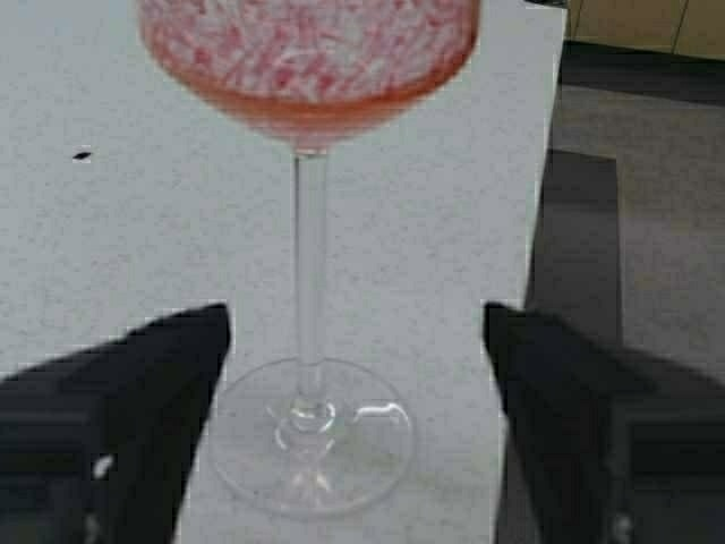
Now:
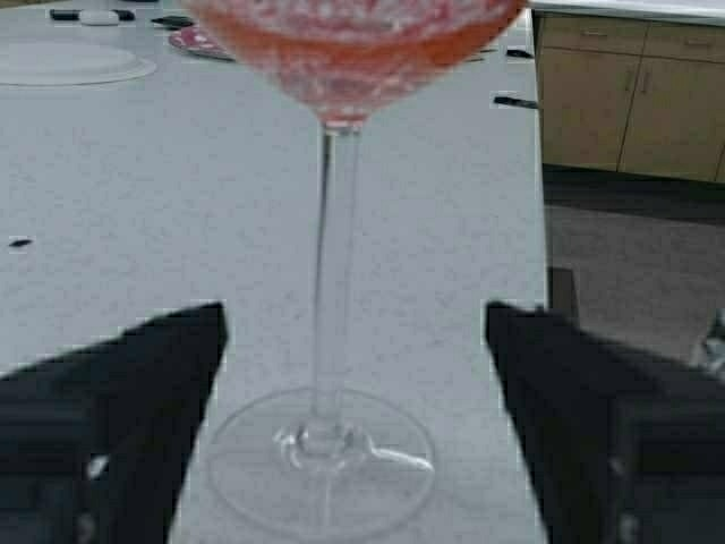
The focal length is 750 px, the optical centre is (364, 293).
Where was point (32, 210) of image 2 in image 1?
[90, 122]
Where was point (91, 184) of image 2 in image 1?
[140, 96]
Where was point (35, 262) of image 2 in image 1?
[97, 174]
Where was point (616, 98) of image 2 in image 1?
out of view
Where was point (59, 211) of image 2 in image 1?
[113, 124]
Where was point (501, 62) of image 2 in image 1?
out of view
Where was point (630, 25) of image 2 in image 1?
out of view
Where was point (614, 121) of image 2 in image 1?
[673, 0]
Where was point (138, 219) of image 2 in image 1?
[183, 133]
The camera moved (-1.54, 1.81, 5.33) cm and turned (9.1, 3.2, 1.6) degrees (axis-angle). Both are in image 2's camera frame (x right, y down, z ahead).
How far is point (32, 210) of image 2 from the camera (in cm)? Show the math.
Same point in image 1: (90, 122)
Lens distortion: small
Without the rotation = (90, 122) rotated by (-9.1, -3.2, -1.6) degrees = (45, 250)
Parallax in y = 250 − 210 = 40 px
Pixels from centre = 250 − 293 = -43 px
Depth = (focal length × move down − pixels from centre × move ahead) ÷ parallax = (750 × 1.81 − (-43) × 5.33) ÷ 40 = (1357.5 − (-229.19)) ÷ 40 = 1586.69 ÷ 40 = 39.7 cm
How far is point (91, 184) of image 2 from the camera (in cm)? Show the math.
Same point in image 1: (140, 96)
Lens distortion: small
Without the rotation = (140, 96) rotated by (-9.1, -3.2, -1.6) degrees = (97, 224)
Parallax in y = 224 − 184 = 40 px
Pixels from centre = 224 − 293 = -69 px
Depth = (focal length × move down − pixels from centre × move ahead) ÷ parallax = (750 × 1.81 − (-69) × 5.33) ÷ 40 = (1357.5 − (-367.77)) ÷ 40 = 1725.27 ÷ 40 = 43.1 cm
